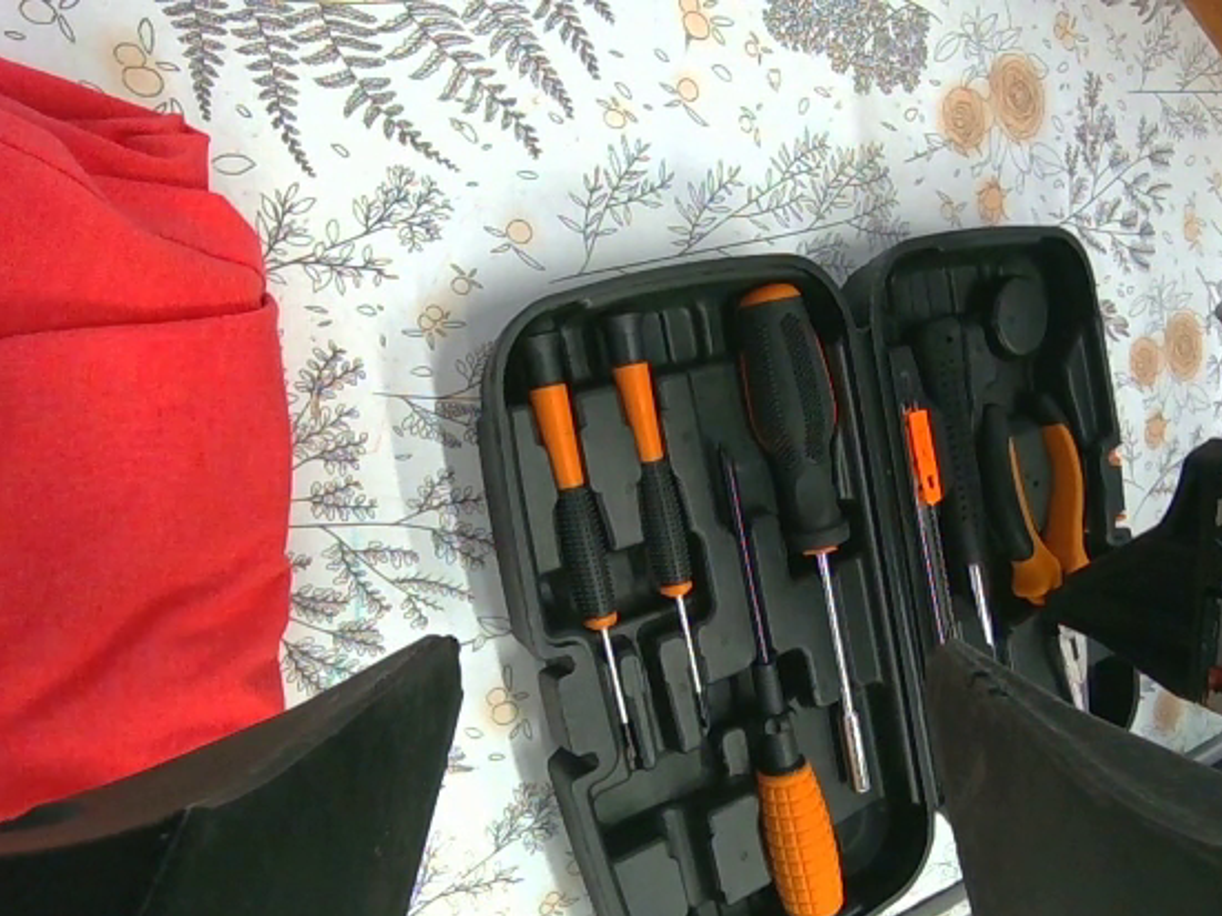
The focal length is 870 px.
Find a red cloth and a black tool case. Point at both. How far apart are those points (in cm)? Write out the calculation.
Red cloth: pixel (140, 393), depth ≈ 20.0 cm
Black tool case: pixel (668, 848), depth ≈ 29.7 cm
Offset across the image ≈ 18.4 cm
Depth offset = 29.7 - 20.0 = 9.7 cm
Distance = √(offset across the image² + depth offset²) = √(18.4² + 9.7²) = 20.8 cm
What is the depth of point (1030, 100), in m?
0.41
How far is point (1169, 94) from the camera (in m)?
0.47
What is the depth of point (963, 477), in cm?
36.0
